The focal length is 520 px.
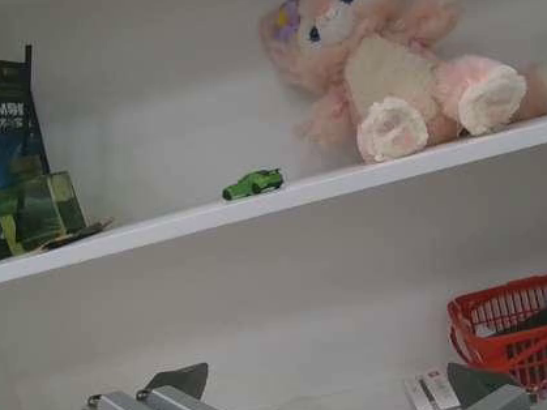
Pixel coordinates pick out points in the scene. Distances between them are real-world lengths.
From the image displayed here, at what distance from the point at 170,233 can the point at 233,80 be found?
297 mm

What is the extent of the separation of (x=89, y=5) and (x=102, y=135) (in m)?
0.175

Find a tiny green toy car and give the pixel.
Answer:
[255,184]

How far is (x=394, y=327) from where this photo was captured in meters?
0.758

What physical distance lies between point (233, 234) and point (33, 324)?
0.359m

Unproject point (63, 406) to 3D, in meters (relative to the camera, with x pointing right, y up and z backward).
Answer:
(-0.347, -0.333, -0.836)

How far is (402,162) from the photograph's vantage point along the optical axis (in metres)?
0.502

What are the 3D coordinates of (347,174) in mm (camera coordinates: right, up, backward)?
(77, 31, -532)

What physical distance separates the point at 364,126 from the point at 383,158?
4.0 centimetres

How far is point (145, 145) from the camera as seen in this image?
30.29 inches

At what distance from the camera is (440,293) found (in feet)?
2.445

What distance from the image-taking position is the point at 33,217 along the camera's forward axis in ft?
2.205

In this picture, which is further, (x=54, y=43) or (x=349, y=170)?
(x=54, y=43)

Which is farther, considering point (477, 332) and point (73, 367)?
point (73, 367)

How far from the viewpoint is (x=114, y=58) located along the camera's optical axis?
2.492 ft

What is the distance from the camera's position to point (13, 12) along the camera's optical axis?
0.760m

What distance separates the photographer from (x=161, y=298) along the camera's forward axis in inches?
31.28

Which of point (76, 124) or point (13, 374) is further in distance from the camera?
point (13, 374)
